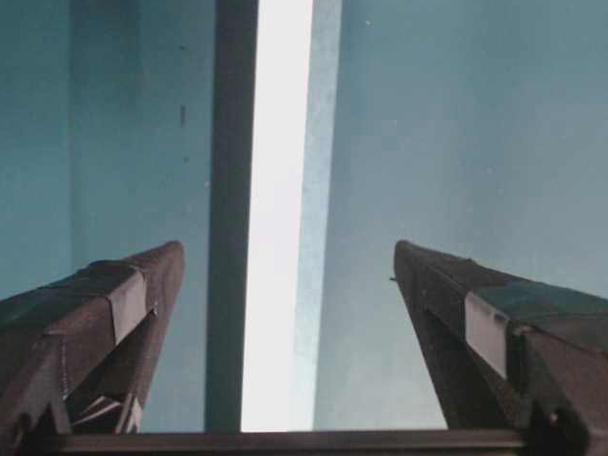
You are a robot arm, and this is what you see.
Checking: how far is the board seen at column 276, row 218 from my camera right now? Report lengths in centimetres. 23.3 centimetres.
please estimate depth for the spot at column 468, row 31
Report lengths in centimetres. 22.1 centimetres.
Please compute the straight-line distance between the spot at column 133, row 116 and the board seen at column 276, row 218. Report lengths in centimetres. 6.5 centimetres.
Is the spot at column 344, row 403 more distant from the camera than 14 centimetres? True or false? True.
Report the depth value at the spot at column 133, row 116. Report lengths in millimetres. 223 millimetres.
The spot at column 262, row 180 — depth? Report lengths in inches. 9.1 inches.
